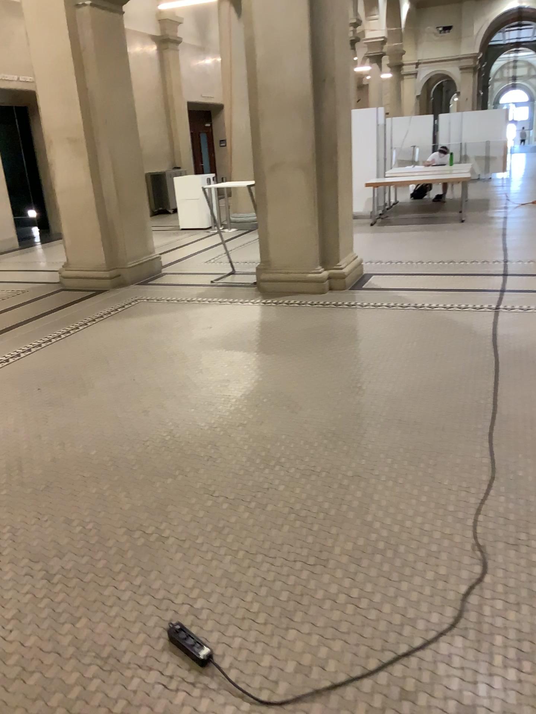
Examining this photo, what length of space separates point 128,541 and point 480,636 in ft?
4.47

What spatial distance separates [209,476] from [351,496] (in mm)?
693

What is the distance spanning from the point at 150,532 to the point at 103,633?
533 mm

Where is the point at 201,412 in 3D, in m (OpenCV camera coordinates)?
(-0.39, 0.38, 3.56)

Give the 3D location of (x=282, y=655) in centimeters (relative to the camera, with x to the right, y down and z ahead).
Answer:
(5, 95, 185)

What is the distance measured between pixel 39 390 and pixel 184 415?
1204mm

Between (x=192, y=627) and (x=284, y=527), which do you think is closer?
(x=192, y=627)

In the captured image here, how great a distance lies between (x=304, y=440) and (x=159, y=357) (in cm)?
179

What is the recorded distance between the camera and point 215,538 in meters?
2.42

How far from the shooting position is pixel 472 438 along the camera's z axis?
3039 millimetres

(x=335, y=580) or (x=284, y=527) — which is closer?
(x=335, y=580)

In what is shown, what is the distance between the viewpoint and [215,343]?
4.78 meters

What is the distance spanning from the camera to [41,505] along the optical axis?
2738 millimetres

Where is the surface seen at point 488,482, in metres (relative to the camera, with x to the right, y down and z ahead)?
(0.98, 0.59, 2.64)

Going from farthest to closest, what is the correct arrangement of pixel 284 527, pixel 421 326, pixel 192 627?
pixel 421 326 > pixel 284 527 > pixel 192 627

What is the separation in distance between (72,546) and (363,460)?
137 cm

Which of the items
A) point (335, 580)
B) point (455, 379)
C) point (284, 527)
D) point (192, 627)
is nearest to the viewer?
point (192, 627)

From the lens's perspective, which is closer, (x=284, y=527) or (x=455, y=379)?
(x=284, y=527)

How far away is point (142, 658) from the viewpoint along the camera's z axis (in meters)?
1.88

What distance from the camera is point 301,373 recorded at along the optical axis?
4.04 meters

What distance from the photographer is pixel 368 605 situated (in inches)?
79.3

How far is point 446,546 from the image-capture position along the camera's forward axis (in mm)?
2262

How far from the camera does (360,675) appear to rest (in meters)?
1.76
